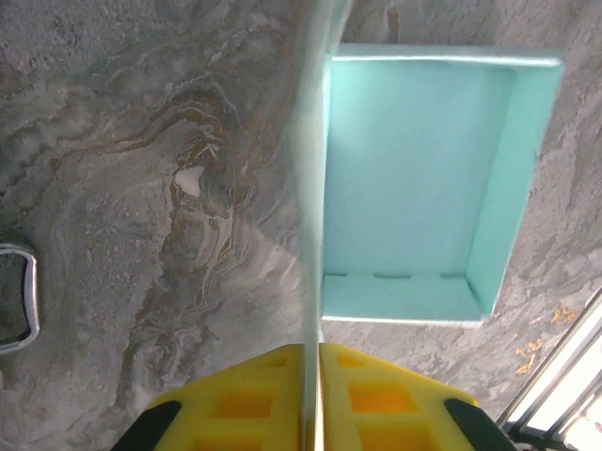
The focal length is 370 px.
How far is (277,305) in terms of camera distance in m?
0.280

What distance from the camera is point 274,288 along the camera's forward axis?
273 mm

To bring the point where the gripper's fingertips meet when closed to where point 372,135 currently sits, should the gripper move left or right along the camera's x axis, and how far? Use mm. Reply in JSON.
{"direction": "right", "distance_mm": 38}

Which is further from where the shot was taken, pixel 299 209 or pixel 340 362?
pixel 299 209

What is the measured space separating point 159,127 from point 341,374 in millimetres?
202

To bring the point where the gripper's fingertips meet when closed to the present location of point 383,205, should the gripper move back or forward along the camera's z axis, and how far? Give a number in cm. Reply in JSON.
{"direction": "forward", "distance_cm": 14.1}

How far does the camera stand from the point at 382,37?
0.196m

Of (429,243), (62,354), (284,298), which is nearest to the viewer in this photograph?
(429,243)

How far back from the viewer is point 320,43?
0.199m

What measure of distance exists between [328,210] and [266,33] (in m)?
0.108

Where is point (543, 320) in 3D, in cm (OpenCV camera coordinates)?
(17.6, 7.0, 27.0)

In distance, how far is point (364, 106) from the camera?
20.9 centimetres

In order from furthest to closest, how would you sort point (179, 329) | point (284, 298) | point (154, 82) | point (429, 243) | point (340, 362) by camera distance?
point (179, 329)
point (284, 298)
point (429, 243)
point (154, 82)
point (340, 362)

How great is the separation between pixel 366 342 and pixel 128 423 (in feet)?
0.824

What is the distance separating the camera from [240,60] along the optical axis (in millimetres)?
206

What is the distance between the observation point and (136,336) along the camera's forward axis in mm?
305

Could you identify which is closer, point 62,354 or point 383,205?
point 383,205

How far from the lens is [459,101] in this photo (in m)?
0.204

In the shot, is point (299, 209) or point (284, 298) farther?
point (284, 298)

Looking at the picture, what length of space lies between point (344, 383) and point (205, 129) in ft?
0.628

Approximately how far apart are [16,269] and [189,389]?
0.293 metres

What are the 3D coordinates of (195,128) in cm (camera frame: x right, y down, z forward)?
(-6.7, -6.0, 22.4)

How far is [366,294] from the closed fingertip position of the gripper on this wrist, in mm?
157

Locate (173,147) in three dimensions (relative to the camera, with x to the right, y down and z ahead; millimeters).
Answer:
(-83, -50, 231)

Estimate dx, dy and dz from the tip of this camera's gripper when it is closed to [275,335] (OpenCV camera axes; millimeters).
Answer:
(-26, 52, 201)

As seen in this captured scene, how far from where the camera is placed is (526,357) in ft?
0.942

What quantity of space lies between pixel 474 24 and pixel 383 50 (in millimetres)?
51
